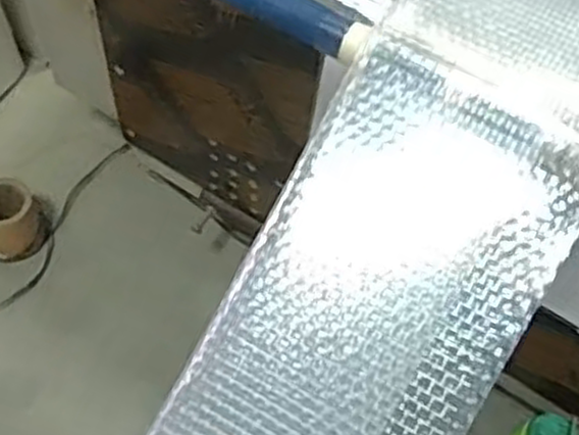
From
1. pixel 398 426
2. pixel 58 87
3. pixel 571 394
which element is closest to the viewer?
pixel 398 426

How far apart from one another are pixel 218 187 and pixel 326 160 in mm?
665

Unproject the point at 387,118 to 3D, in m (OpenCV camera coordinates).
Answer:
(0.082, -0.082, 0.654)

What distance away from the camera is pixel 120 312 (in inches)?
56.26

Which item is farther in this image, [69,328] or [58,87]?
[58,87]

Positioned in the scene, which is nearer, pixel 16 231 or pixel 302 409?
pixel 302 409

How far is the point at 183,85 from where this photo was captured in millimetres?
1201

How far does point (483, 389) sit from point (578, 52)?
36.1 centimetres

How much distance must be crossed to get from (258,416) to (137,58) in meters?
0.724

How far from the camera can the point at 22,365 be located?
1401mm

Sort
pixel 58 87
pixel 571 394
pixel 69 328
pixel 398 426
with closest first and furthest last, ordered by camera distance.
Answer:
pixel 398 426, pixel 571 394, pixel 69 328, pixel 58 87

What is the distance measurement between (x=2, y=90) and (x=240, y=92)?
71.0 centimetres

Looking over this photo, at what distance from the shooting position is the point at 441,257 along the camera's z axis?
63.4 centimetres

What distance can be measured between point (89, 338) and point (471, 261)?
0.960m

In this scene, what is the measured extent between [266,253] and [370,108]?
15.0 cm

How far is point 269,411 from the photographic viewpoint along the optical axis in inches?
25.58

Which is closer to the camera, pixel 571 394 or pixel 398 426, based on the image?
pixel 398 426

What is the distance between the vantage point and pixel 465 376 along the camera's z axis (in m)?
0.623

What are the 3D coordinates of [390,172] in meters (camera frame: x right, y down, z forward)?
(0.084, -0.038, 0.650)

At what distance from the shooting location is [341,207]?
25.68 inches

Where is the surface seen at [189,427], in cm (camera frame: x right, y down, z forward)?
(-8.5, 17.7, 65.6)

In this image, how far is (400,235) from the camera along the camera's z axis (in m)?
0.641

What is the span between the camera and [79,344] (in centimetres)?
141.5
